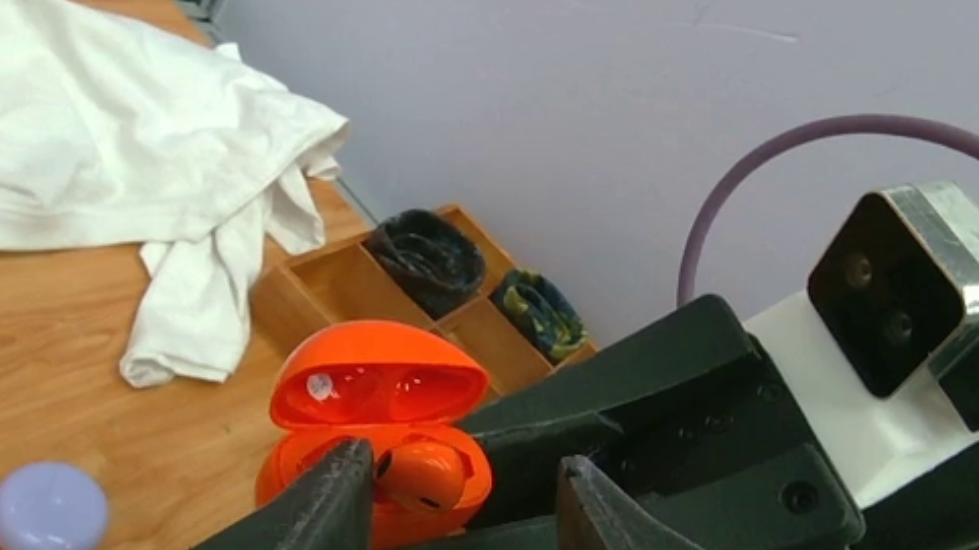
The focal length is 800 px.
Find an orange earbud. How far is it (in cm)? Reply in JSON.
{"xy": [421, 473], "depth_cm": 15.8}
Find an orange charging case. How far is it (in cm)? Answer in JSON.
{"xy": [380, 382], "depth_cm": 16.1}
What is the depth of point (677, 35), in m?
0.621
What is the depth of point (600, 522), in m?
0.106
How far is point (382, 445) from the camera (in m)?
0.159
